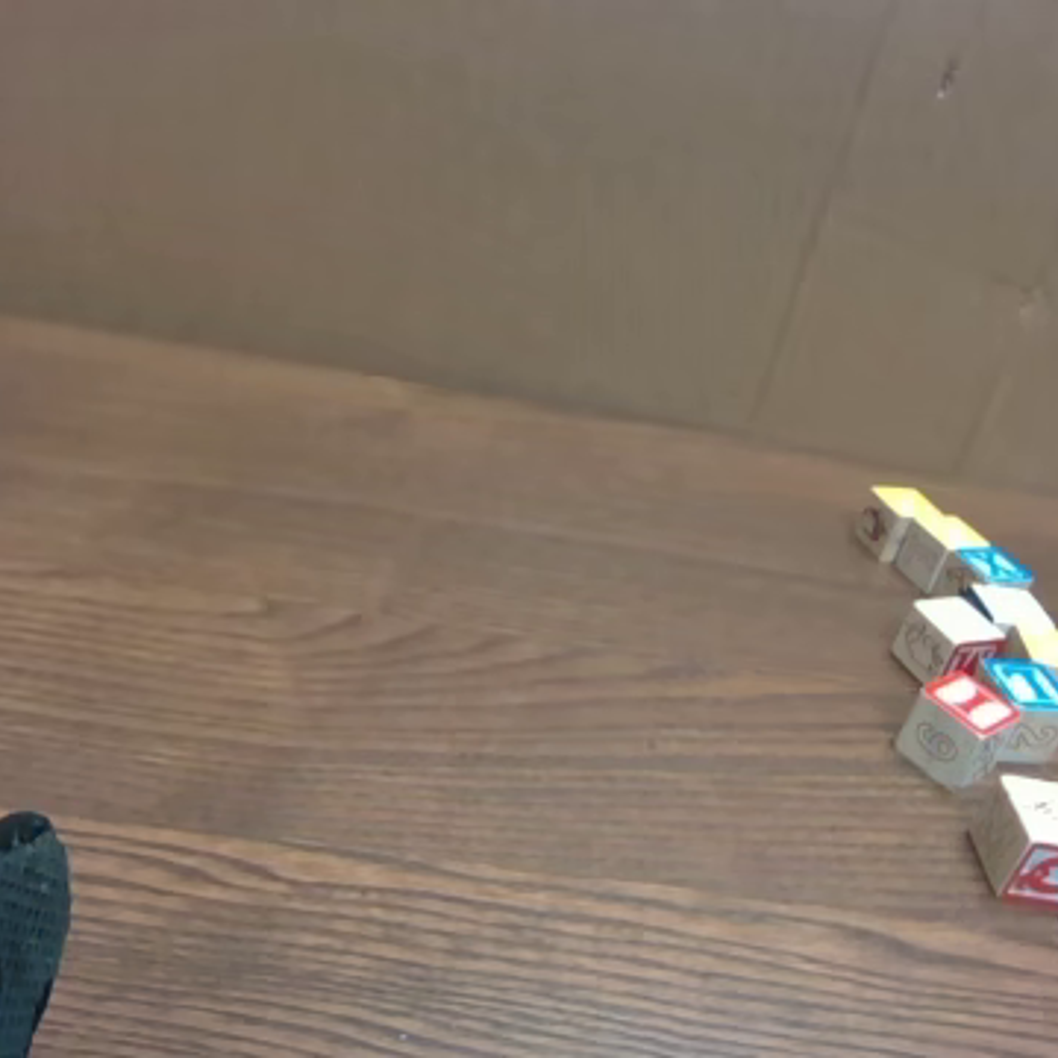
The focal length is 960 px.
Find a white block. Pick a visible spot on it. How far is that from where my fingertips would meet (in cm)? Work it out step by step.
Where the fingertips would meet: pixel (543, 869), depth ≈ 9.5 cm
White block: pixel (1030, 824), depth ≈ 31.7 cm
Ahead = object depth - fingertip depth = 31.7 - 9.5 = 22.2 cm
Right of the fingertips ≈ 16.0 cm
Down from the fingertips ≈ 6.4 cm
Total distance = √(ahead² + right² + down²) = √(22.2² + 16.0² + 6.4²) = 28.1 cm
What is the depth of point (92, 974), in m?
0.24
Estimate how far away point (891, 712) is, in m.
0.40
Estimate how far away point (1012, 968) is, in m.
0.30
